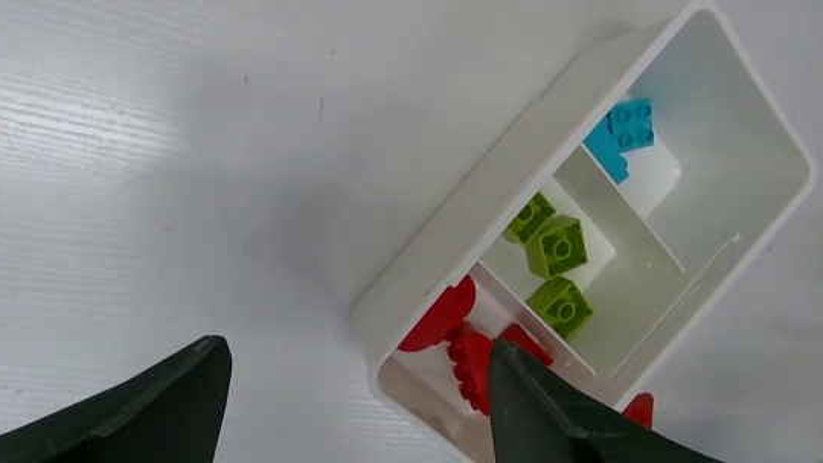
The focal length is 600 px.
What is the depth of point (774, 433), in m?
0.53
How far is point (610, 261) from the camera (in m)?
0.43
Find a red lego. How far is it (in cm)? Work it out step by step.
Pixel: (442, 319)
Edges: (416, 351), (473, 283)
Apparent span = √((473 − 416)² + (351 − 283)²) = 89 px
Real span ≈ 5.4 cm
Depth = focal length × real span / apparent span = 600 × 5.4 / 89 = 36.4 cm
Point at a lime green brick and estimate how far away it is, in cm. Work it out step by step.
Pixel: (558, 302)
Edges: (542, 285), (582, 325)
Apparent span = √((582 − 542)² + (325 − 285)²) = 57 px
Real span ≈ 3.9 cm
Depth = focal length × real span / apparent span = 600 × 3.9 / 57 = 41.1 cm
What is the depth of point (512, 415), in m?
0.11
